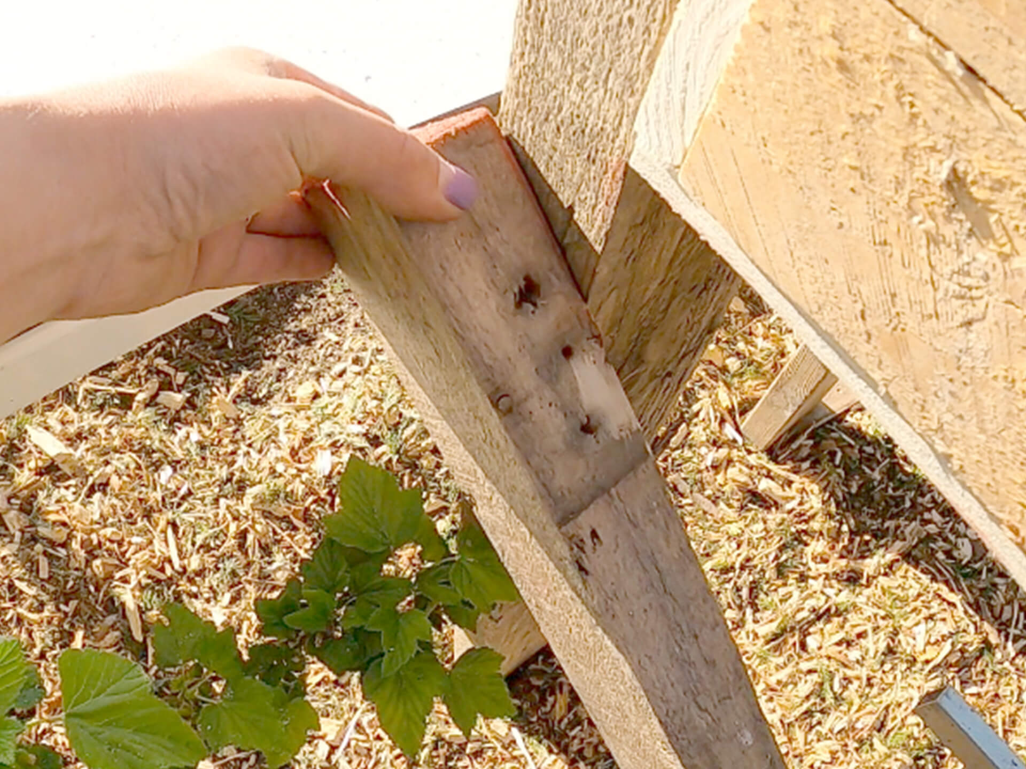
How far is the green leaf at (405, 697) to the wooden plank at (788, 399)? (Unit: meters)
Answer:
0.58m.
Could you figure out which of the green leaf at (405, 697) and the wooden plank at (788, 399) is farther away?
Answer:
The wooden plank.
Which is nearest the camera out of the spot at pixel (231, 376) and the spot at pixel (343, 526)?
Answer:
The spot at pixel (343, 526).
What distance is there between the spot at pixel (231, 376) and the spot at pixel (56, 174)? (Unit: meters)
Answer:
0.85m.
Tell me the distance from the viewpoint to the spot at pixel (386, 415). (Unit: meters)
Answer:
1.49m.
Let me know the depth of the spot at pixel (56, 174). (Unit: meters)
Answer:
0.68m.
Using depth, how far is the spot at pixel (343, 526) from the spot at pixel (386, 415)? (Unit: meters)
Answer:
0.50m.
